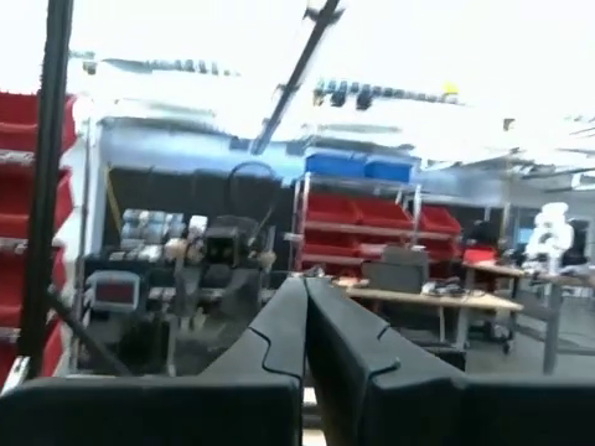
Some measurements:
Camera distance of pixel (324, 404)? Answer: 0.3 feet
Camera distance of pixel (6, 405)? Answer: 0.1 feet
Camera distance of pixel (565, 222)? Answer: 10.9 feet
